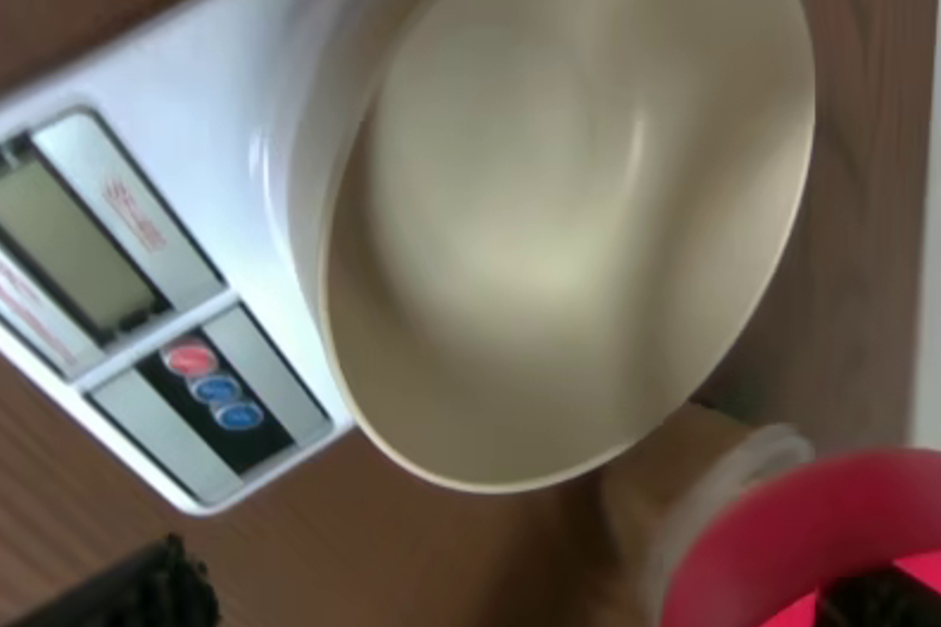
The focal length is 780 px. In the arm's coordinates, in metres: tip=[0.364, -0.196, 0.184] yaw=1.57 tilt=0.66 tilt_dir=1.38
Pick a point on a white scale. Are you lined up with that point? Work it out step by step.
White scale: at (86, 214)
Spot straight below the gripper: (137, 168)
Offset right in the image ~ -0.015 m
Offset up in the image ~ -0.011 m
Image right, in the arm's axes = (cos(yaw), sin(yaw)) = (cos(1.57), sin(1.57)) = (0.001, 1.000)
Image up, in the arm's axes = (-sin(yaw), cos(yaw)) = (-1.000, 0.001)
Move = offset right * image right + offset up * image up = -0.015 * (0.001, 1.000) + (-0.011) * (-1.000, 0.001) = (0.011, -0.015) m
Goal = tip + move = (0.364, -0.196) + (0.011, -0.015) = (0.375, -0.211) m
Length of the move = sqrt(0.011**2 + (-0.015)**2) = 0.019 m
Lined up (within 0.02 m)? 0.019 < 0.02, so yes
